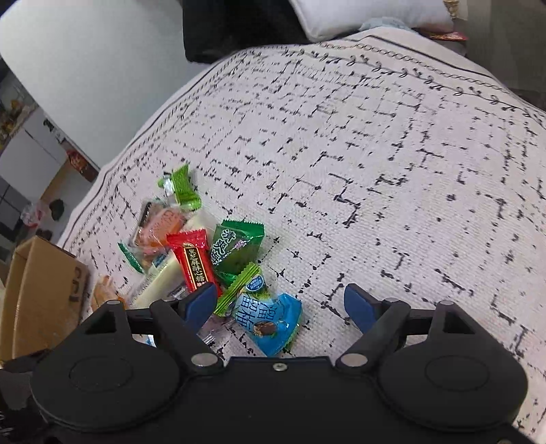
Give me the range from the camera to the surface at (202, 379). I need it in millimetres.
It's 49 mm away.
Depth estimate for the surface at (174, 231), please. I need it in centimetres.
Somewhere near 23.2 cm.
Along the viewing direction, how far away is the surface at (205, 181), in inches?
Around 10.9 in.
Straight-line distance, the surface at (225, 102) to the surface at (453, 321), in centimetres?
Just about 38.8 cm.
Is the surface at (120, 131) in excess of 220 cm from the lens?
No.
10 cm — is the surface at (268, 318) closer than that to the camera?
No.
